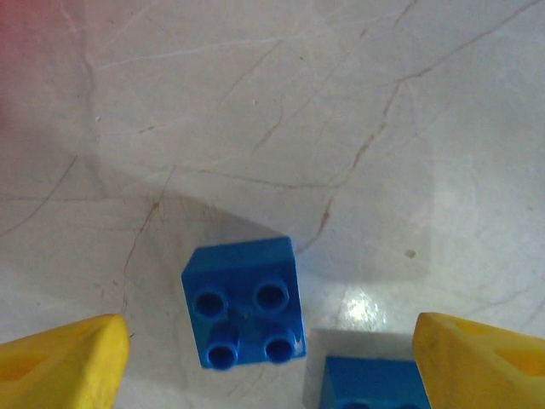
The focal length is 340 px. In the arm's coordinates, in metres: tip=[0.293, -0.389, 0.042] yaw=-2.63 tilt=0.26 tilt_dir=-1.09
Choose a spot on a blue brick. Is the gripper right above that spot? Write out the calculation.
Blue brick: pixel (243, 302)
Going straight down, the gripper lands at: (270, 332)
Error right in the picture: about -0.008 m
Error up in the picture: about 0.009 m
Picture right, in the arm's axes = (cos(yaw), sin(yaw)) = (cos(-2.63), sin(-2.63)) = (-0.872, -0.490)
Picture up, in the arm's axes = (-sin(yaw), cos(yaw)) = (0.490, -0.872)
Move = error right * picture right + error up * picture up = -0.008 * (-0.872, -0.490) + 0.009 * (0.490, -0.872) = (0.011, -0.004) m
Goal = tip + move = (0.293, -0.389) + (0.011, -0.004) = (0.304, -0.393) m
Length of the move = sqrt(0.011^2 + (-0.004)^2) = 0.012 m
Lined up (within 0.02 m)? 0.012 < 0.02, so yes
